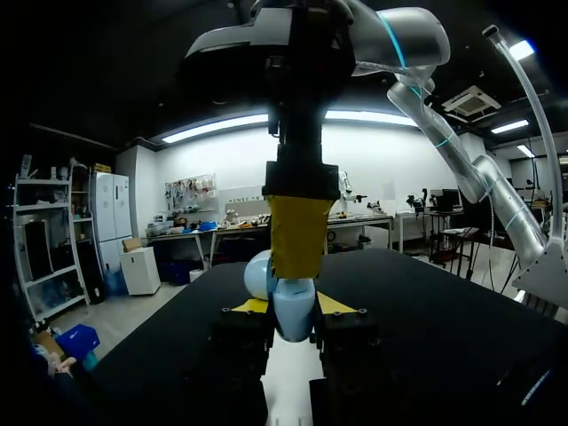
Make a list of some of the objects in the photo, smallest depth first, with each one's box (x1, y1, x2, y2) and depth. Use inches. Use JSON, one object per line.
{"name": "black monitor", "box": [437, 189, 461, 211], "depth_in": 84.1}
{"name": "blue plastic bin", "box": [158, 261, 194, 285], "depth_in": 89.0}
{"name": "tool pegboard", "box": [165, 174, 218, 214], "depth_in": 119.0}

